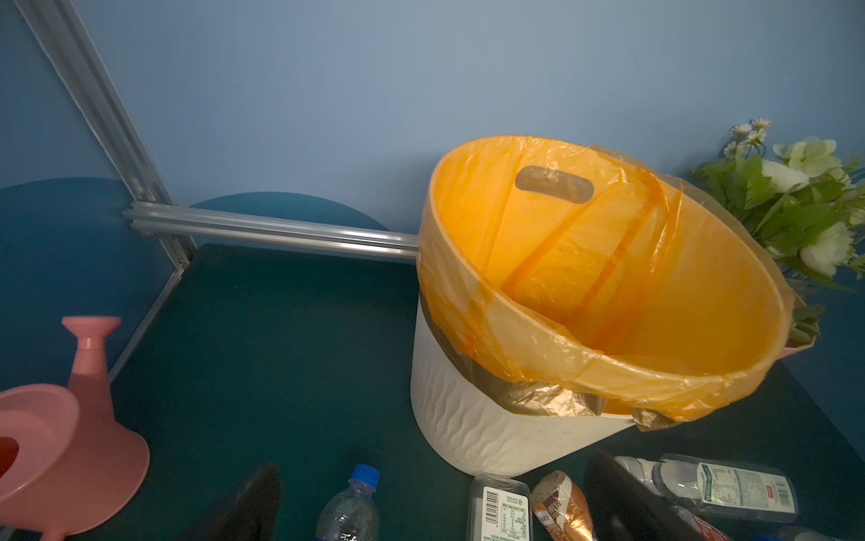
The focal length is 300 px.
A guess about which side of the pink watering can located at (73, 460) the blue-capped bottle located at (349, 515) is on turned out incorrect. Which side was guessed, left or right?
left
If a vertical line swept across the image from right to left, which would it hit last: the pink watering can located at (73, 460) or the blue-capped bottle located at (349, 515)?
the pink watering can
